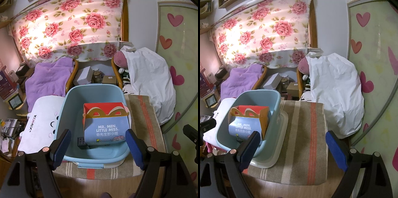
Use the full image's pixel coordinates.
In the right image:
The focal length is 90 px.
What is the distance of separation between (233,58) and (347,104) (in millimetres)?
1488

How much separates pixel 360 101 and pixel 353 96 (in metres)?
0.080

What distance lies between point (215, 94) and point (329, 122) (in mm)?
1350

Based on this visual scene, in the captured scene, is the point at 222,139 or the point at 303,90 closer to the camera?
the point at 222,139

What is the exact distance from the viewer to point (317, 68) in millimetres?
734

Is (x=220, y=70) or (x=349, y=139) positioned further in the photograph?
(x=220, y=70)

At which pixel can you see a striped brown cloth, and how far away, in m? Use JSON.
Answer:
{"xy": [302, 137], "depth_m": 0.416}

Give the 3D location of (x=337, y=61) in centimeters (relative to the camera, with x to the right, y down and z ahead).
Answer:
(35.4, -33.8, 75.1)

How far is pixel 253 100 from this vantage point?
501 mm

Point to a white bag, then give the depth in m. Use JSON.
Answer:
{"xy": [334, 94], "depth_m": 0.715}

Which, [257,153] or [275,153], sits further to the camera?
[275,153]

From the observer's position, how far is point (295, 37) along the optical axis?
87.3 centimetres

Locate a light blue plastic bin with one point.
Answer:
(273,106)

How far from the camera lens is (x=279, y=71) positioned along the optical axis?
1.171 meters

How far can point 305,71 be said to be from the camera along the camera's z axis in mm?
814

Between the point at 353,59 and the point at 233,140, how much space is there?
1.227 m

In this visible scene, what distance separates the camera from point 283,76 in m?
1.151

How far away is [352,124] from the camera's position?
0.678 m

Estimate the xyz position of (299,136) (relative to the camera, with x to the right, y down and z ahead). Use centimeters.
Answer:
(0.2, 17.7, 42.1)

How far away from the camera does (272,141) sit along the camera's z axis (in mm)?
346
